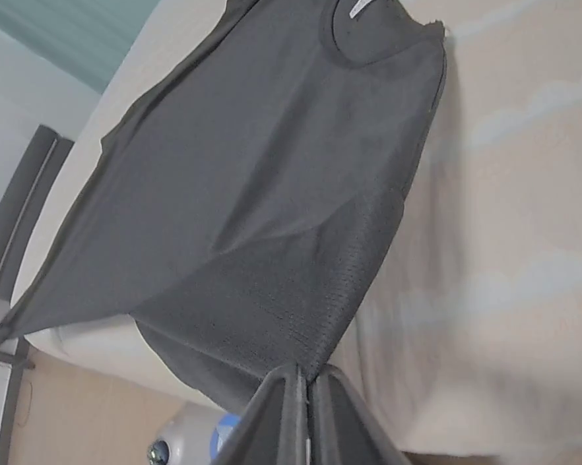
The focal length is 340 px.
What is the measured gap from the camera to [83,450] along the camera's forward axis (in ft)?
3.709

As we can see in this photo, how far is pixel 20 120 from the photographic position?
1946mm

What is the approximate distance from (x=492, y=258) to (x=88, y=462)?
5.124 ft

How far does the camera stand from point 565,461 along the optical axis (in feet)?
0.345

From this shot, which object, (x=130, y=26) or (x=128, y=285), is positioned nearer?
(x=128, y=285)

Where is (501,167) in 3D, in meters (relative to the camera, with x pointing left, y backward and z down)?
(-0.096, -0.138, -0.028)

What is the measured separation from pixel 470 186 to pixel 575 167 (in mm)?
47

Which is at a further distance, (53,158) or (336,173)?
(53,158)

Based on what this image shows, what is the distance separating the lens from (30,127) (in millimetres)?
2001

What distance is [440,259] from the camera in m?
0.144

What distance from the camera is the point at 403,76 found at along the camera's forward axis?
0.589 feet

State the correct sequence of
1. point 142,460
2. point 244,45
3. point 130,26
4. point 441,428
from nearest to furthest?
point 441,428
point 244,45
point 142,460
point 130,26

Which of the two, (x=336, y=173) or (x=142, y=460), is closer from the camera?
(x=336, y=173)

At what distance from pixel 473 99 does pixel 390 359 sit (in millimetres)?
137

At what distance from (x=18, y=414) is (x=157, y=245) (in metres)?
2.584

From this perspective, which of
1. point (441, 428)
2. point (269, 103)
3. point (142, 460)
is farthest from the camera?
point (142, 460)

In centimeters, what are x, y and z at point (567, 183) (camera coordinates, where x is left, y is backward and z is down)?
(-11.5, -11.6, -1.8)

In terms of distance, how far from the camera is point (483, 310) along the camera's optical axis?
126 mm

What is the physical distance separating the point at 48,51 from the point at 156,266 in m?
2.850

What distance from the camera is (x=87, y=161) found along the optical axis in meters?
0.742

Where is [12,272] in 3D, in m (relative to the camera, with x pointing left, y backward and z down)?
(1.725, -1.779, 0.287)

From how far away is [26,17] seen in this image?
174.7cm

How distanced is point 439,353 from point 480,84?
138 millimetres
